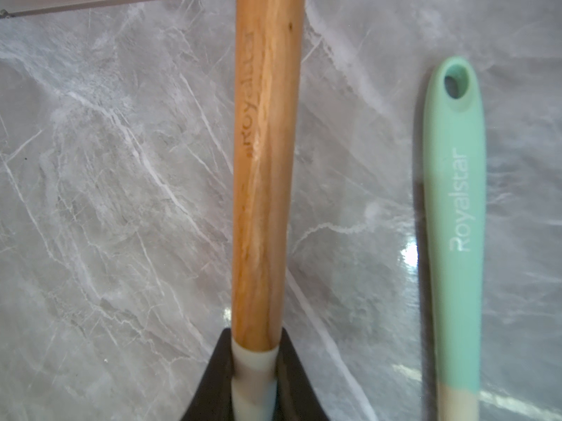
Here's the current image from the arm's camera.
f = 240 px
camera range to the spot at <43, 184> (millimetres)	145
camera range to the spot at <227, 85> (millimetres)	124
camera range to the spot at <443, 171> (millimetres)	96
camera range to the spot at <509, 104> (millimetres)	103
